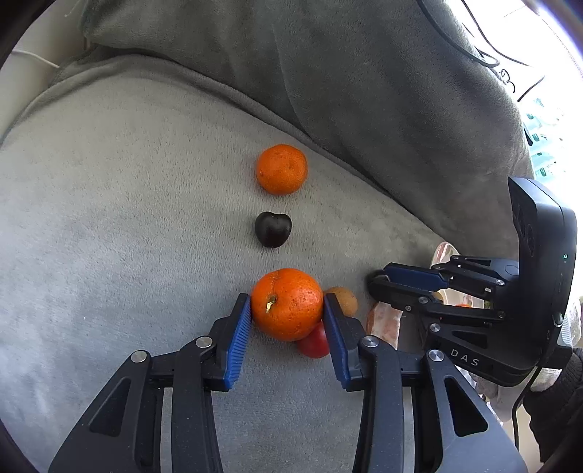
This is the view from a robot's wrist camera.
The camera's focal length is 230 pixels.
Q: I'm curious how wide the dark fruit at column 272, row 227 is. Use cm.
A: roughly 2.4 cm
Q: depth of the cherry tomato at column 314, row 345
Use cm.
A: roughly 13.0 cm
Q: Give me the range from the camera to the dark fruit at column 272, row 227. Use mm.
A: roughly 143 mm
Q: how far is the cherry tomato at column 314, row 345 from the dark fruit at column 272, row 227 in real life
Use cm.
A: roughly 8.0 cm
